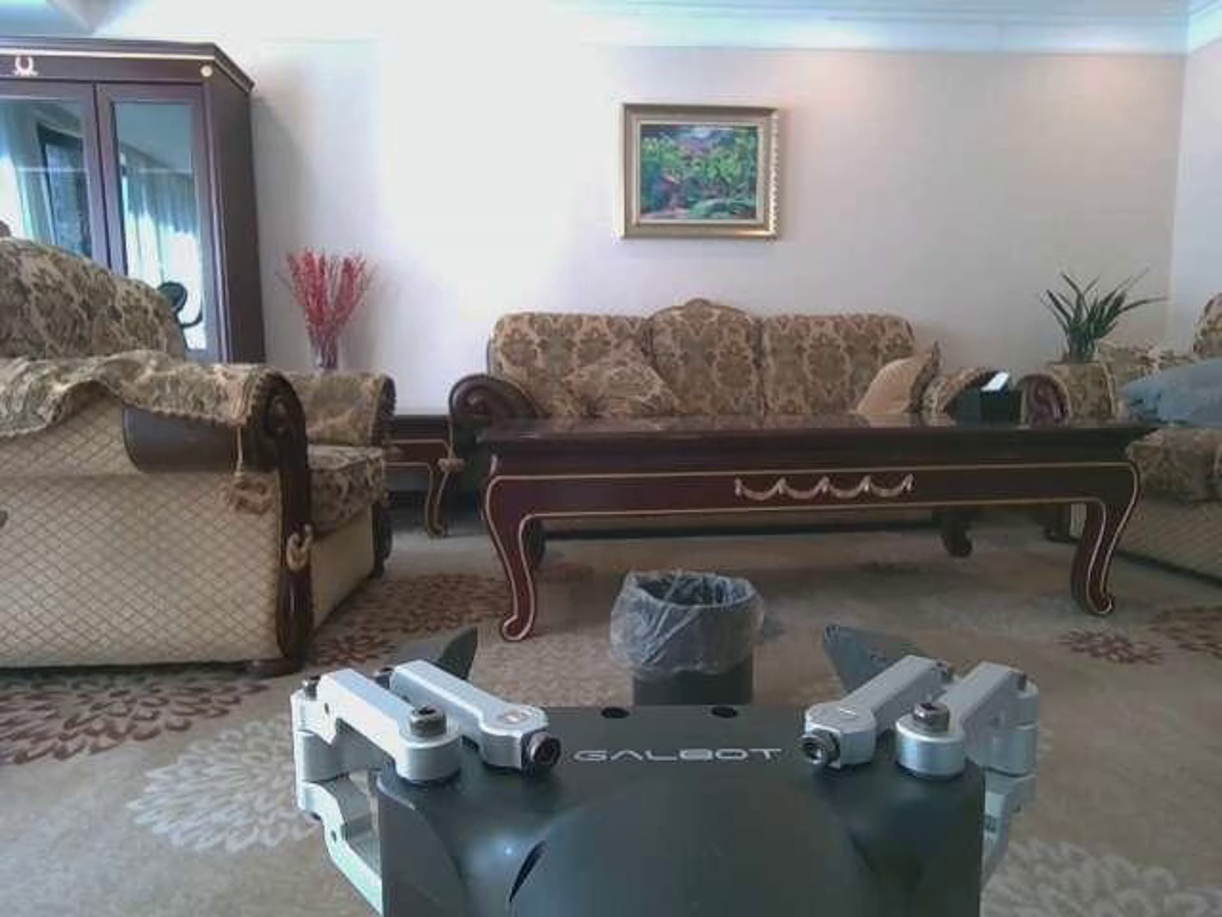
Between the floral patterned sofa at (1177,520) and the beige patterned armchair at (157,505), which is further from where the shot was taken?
the floral patterned sofa
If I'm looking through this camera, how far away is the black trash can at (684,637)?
~123.9 cm
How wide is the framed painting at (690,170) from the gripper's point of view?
~77.5 cm
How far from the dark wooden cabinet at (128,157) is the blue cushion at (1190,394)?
~418.2 cm
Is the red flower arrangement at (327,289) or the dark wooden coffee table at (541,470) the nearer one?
the dark wooden coffee table
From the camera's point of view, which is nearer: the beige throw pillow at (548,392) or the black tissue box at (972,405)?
the black tissue box
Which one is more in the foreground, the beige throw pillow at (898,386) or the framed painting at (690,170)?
the beige throw pillow
